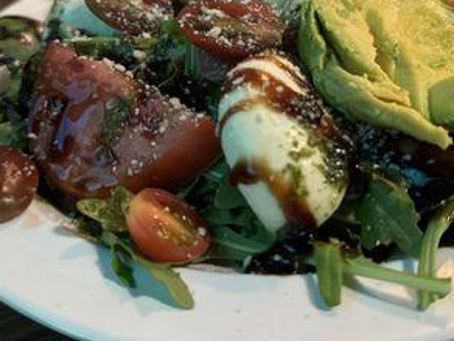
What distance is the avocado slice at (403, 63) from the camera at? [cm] 35.1
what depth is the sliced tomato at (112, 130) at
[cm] 35.5
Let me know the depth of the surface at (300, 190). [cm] 31.4
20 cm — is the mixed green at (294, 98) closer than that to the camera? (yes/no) No.
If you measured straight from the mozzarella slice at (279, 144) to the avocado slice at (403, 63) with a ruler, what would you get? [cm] 6.0
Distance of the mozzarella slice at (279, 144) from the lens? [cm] 31.7
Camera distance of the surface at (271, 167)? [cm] 31.5
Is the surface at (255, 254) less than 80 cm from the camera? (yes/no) Yes.
